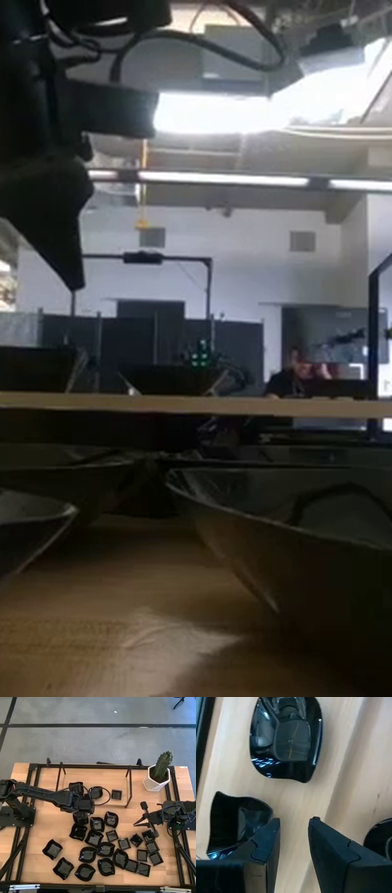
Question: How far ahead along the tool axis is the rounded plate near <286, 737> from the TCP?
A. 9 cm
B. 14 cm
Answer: A.

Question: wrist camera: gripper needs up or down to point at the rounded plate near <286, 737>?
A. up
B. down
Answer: A.

